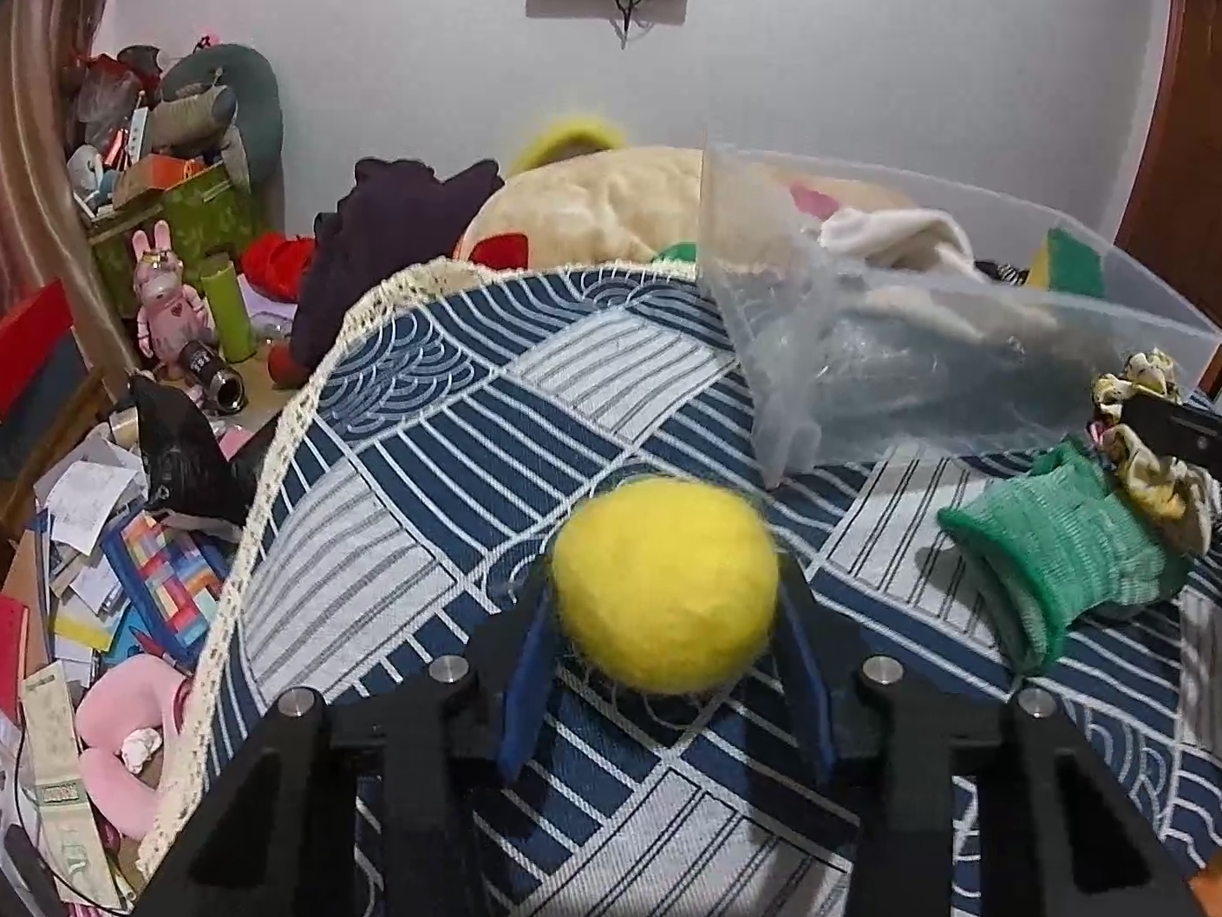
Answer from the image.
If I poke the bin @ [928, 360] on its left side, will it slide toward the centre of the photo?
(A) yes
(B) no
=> (B)
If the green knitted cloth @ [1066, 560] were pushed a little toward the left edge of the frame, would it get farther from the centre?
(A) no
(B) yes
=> (A)
